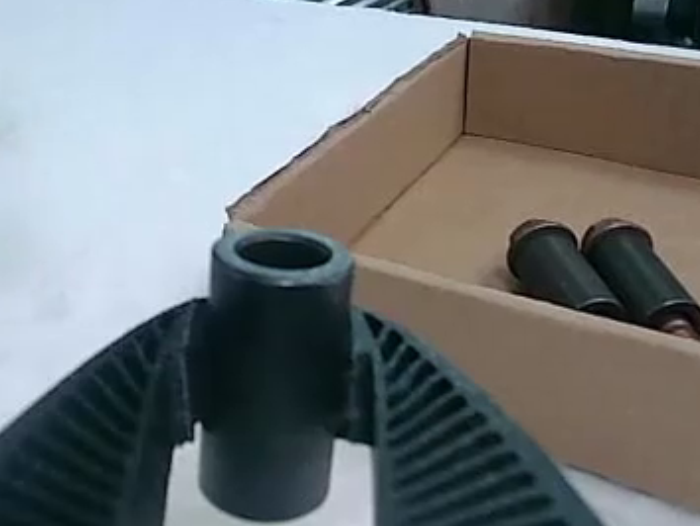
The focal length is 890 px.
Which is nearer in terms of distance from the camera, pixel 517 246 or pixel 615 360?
pixel 615 360

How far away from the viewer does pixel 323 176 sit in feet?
0.855

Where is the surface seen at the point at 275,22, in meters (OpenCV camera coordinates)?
(-0.040, -0.131, 0.478)

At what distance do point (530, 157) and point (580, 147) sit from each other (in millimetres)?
18

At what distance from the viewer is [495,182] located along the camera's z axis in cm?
30.8

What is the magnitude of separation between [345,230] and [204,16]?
0.269m

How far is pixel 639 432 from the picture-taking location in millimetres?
187

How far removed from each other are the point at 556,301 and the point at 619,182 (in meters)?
0.089

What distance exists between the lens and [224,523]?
200 millimetres

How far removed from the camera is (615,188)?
0.989ft

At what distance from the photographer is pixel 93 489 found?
0.303 feet

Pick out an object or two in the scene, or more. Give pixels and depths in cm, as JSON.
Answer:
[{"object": "sleeve", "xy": [279, 382], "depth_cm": 11.8}]

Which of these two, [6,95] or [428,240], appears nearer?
[428,240]

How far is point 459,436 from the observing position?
10.2cm

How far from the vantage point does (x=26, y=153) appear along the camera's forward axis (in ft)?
1.188

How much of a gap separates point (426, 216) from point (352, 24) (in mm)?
207

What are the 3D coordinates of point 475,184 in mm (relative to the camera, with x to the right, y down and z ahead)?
(43, -27, 309)

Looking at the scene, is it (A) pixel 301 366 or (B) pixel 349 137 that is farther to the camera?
(B) pixel 349 137
